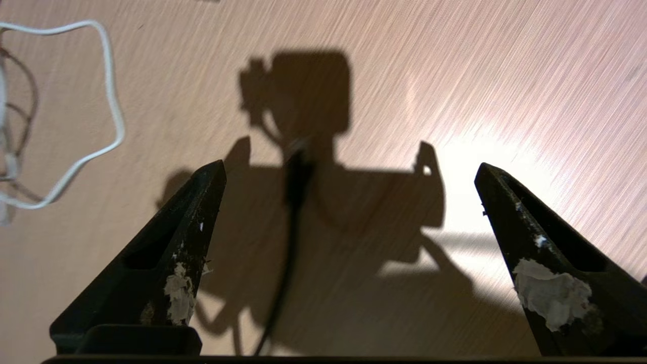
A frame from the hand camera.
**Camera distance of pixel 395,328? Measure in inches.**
About 8.0 in.

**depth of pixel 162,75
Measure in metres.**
About 0.223 m.

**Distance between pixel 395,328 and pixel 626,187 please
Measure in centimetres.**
About 14.8 cm.

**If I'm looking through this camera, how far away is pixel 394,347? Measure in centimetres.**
About 20.3 cm.

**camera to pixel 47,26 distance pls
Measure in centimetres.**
About 23.9 cm.

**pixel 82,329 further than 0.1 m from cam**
No.

